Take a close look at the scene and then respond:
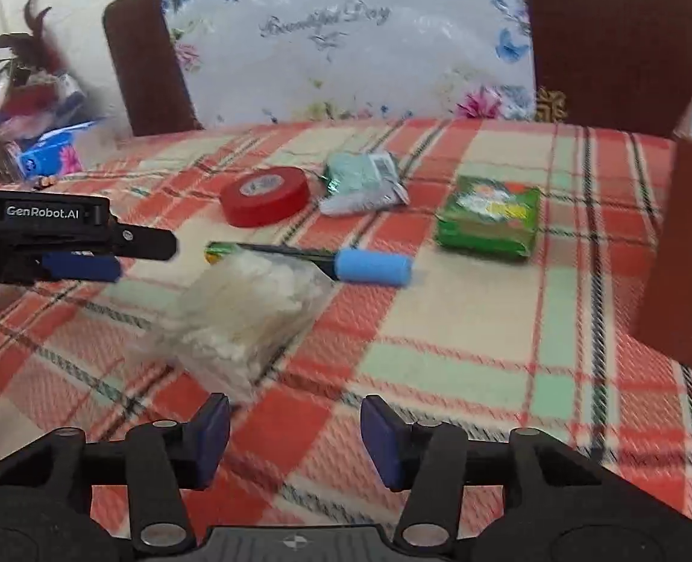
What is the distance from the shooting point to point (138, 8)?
0.534 m

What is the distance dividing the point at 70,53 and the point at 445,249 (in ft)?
2.640

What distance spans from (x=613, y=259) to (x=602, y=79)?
26.8 centimetres

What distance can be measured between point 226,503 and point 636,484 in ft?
0.516

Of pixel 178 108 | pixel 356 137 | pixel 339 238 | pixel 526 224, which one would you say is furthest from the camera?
pixel 178 108

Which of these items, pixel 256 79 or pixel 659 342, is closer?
pixel 659 342

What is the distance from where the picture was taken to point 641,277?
8.66 inches

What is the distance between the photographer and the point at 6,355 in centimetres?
23.8

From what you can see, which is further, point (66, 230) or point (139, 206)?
point (139, 206)

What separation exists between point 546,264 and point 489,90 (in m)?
0.285

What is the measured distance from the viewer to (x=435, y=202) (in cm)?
31.4

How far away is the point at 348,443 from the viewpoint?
168 mm

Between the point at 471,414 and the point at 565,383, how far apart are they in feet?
0.153

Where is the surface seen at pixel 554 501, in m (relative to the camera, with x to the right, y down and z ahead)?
(0.035, 0.035, 0.061)

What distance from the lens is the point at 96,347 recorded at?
0.233m

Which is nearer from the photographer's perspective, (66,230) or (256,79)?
(66,230)

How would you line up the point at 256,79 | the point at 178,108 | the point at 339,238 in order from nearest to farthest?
the point at 339,238 → the point at 256,79 → the point at 178,108

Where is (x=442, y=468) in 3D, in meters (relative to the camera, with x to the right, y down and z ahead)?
(0.019, 0.035, 0.078)

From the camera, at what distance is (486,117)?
46.3 centimetres

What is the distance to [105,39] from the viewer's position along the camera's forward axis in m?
0.599

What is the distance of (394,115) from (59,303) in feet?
1.346

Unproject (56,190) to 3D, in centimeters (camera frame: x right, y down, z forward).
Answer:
(-39.3, -13.0, 51.2)

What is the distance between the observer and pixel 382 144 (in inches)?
16.32
